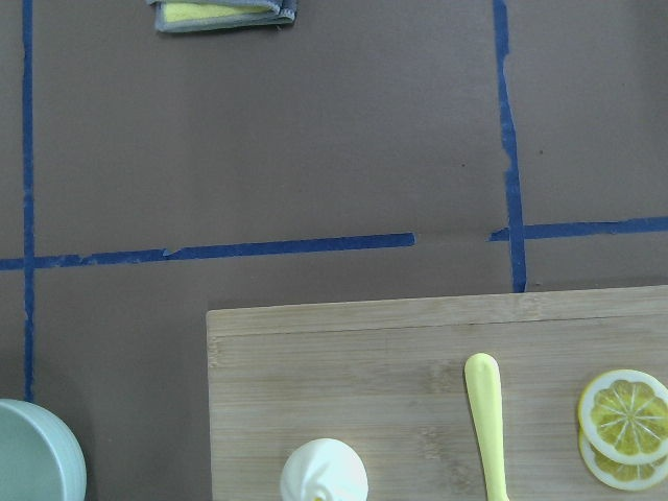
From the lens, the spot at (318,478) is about 12.2 inches away.
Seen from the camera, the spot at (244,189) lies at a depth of 15.1 inches.
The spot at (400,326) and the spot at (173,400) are 7.5 inches apart.
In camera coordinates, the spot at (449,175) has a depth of 14.2 inches.
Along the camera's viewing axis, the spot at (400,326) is 13.5 inches out.
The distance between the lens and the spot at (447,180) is 14.2 inches.
